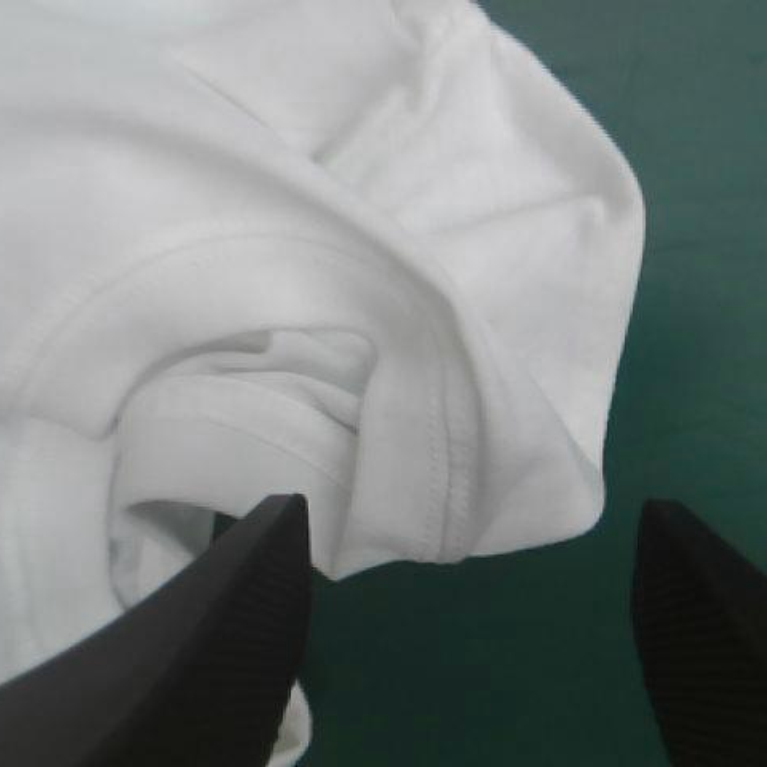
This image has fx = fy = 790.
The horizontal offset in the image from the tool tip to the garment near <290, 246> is 3.7 cm to the left.
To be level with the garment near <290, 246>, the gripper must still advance 5.7 cm.
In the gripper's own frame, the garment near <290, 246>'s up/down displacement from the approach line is 3.5 cm up.
